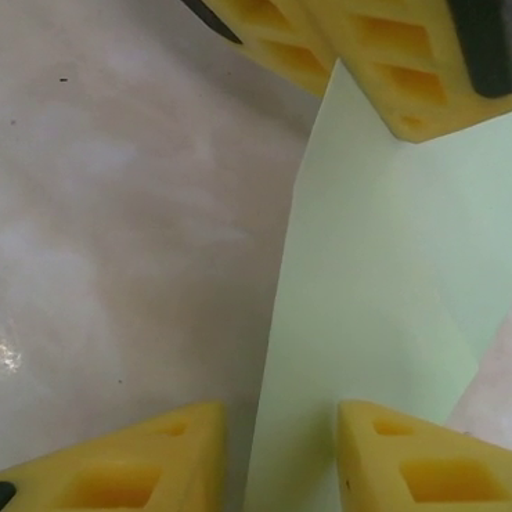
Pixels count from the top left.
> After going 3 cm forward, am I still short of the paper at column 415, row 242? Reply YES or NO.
YES
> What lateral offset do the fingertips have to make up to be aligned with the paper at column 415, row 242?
3.3 cm right
